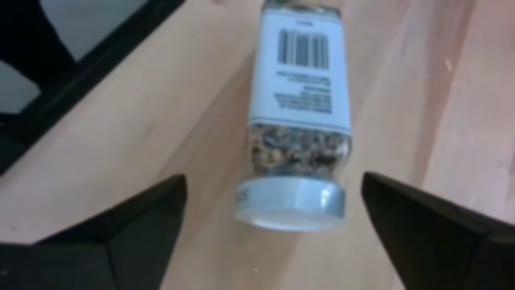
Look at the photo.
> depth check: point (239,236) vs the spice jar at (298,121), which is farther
Point (239,236)
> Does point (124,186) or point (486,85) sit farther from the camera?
Point (486,85)
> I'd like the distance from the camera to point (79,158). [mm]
132 millimetres
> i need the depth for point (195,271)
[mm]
115 millimetres
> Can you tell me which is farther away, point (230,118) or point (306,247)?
Point (230,118)
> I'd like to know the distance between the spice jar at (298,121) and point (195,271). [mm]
79 millimetres
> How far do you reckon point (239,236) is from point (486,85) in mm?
186 millimetres
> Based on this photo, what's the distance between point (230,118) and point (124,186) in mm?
65 millimetres
